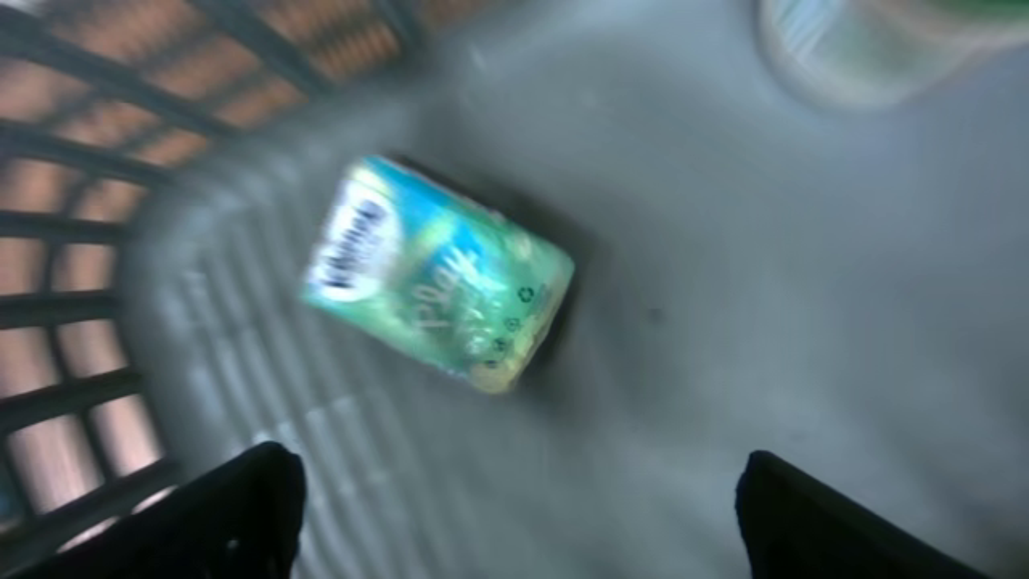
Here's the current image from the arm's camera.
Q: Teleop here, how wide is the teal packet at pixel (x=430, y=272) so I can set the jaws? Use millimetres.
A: 51 millimetres
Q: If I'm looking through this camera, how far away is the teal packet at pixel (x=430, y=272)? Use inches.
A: 6.1 inches
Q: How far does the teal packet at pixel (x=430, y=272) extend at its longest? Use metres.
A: 0.076 metres
